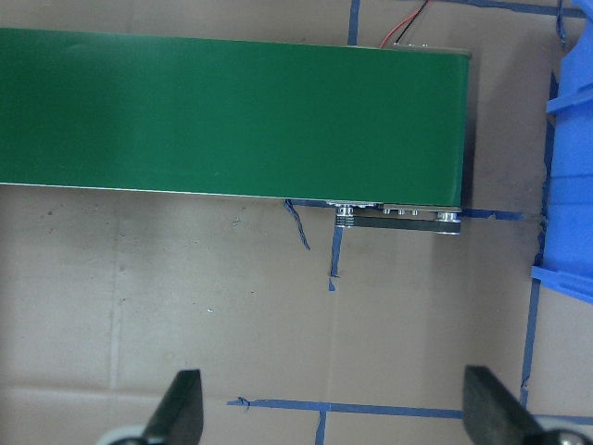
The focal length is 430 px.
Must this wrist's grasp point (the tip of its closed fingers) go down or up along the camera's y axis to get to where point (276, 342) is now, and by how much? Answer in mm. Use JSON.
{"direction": "down", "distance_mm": 82}

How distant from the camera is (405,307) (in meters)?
0.504

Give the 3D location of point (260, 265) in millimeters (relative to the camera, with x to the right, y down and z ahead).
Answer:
(-43, 50, 498)

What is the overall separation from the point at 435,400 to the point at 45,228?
494mm

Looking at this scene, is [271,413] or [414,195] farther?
[271,413]

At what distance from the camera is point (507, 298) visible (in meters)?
0.506

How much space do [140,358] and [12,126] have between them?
281mm

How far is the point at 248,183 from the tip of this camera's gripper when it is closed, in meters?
0.286

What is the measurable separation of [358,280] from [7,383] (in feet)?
1.394

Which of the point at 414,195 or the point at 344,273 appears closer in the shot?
the point at 414,195

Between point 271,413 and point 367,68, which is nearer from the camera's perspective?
point 367,68

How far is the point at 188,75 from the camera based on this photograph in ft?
1.375

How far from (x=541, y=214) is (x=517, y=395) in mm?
216

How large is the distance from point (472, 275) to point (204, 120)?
346mm

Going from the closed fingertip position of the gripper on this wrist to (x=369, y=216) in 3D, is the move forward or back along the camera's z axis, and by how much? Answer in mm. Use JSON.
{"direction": "forward", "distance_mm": 283}

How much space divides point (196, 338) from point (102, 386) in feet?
0.405

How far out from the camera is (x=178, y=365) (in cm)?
50.1

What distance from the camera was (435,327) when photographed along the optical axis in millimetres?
505

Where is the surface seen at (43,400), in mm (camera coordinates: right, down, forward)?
(-298, 208, 500)

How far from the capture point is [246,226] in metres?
0.496

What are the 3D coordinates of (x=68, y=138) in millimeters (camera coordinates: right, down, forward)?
(-224, -82, 419)

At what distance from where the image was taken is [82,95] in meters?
0.418

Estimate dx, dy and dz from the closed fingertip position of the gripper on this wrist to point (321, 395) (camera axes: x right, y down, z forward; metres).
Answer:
(0.016, 0.145, 0.346)

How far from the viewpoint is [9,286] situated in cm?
49.3

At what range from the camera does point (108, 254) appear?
494 mm
